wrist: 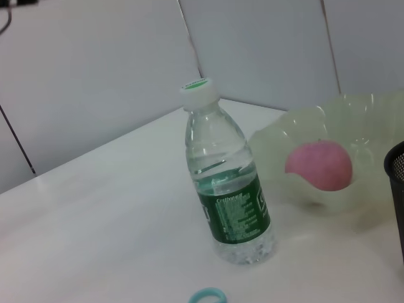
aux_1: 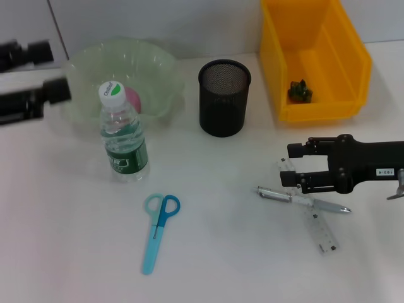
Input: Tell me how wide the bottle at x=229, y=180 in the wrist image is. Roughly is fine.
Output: approximately 6 cm
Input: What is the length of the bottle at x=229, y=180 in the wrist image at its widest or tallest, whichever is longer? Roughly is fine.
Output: approximately 18 cm
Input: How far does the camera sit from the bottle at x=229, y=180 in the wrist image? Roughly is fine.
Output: approximately 38 cm
